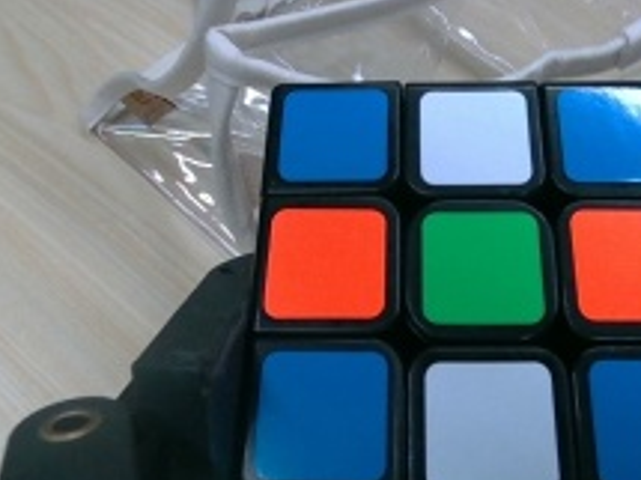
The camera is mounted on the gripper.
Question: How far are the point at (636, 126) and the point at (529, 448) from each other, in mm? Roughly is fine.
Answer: 49 millimeters.

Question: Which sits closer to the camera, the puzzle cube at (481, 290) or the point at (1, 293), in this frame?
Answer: The puzzle cube at (481, 290).

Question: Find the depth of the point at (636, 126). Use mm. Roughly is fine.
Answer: 88 millimeters.

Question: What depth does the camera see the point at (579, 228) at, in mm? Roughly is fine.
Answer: 83 millimeters.

